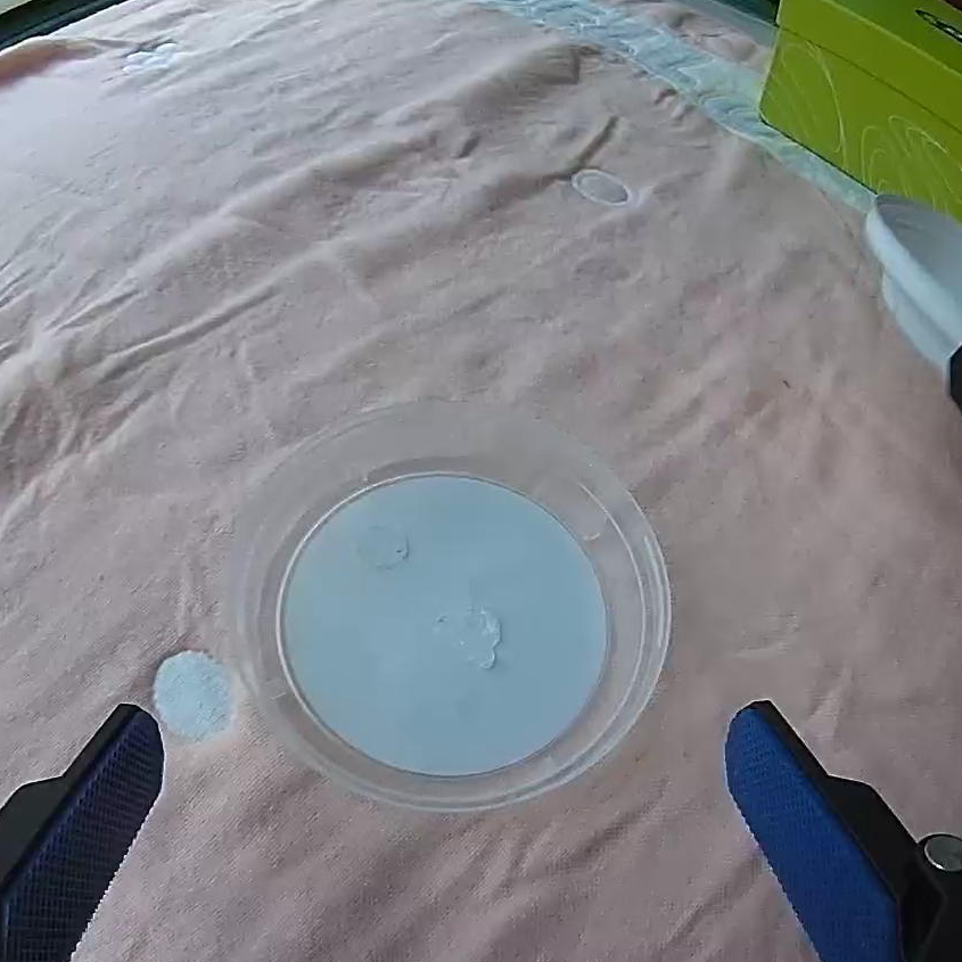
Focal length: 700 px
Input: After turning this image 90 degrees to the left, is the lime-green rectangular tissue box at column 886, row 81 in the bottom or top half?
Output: Top
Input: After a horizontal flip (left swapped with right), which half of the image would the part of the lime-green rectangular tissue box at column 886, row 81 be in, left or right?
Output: Left
